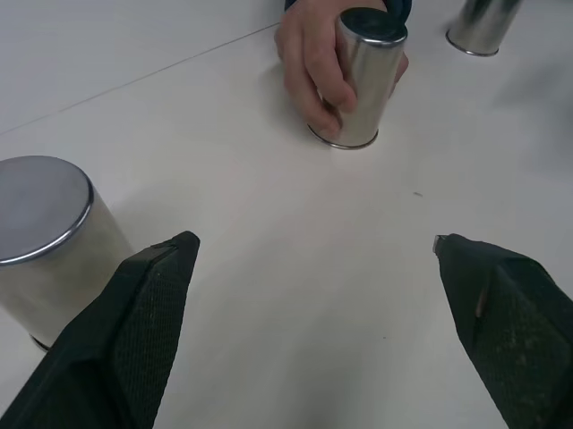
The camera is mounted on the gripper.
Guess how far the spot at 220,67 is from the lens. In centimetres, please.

31 centimetres.

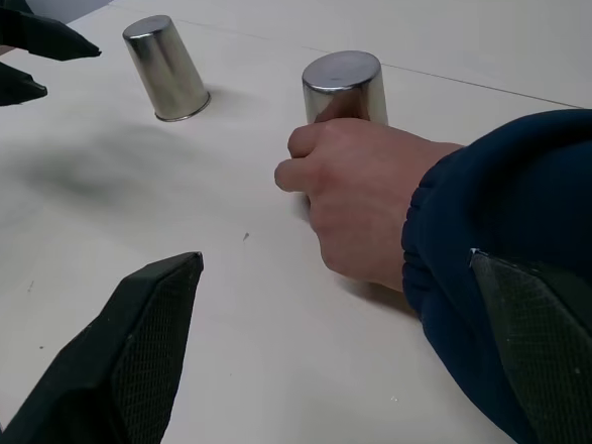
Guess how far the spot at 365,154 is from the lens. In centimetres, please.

19 centimetres.

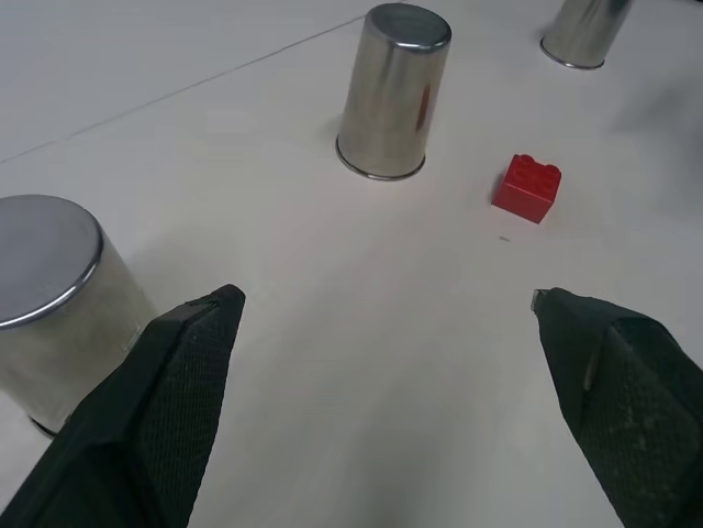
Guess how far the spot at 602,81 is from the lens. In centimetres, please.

37 centimetres.

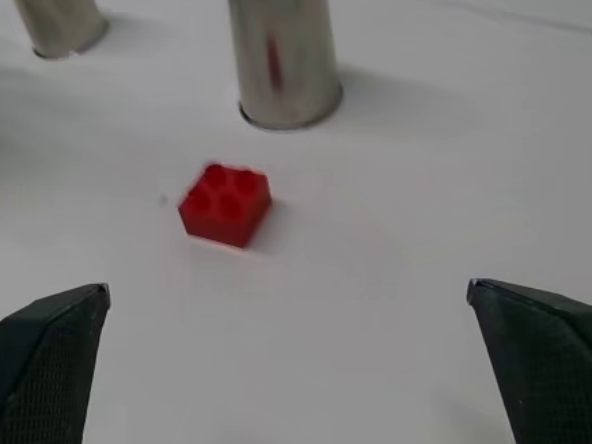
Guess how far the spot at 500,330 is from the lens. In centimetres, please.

10 centimetres.

